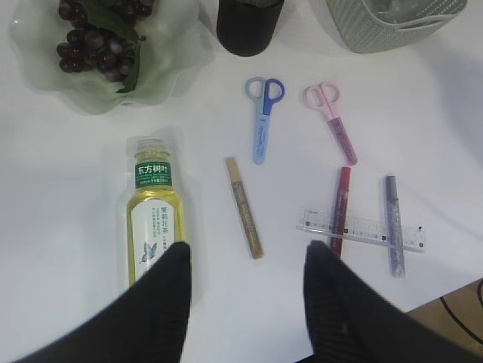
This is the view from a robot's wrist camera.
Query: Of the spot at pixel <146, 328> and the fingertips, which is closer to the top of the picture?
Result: The fingertips
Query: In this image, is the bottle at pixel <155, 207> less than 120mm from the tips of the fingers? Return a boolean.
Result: False
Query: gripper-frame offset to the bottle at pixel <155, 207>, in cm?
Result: 9.6 to the left / 10.7 down / 25.1 forward
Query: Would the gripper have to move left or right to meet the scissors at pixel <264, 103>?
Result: right
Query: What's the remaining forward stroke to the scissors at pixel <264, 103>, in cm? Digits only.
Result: 39.5
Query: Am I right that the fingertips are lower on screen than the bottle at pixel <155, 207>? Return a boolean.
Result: True
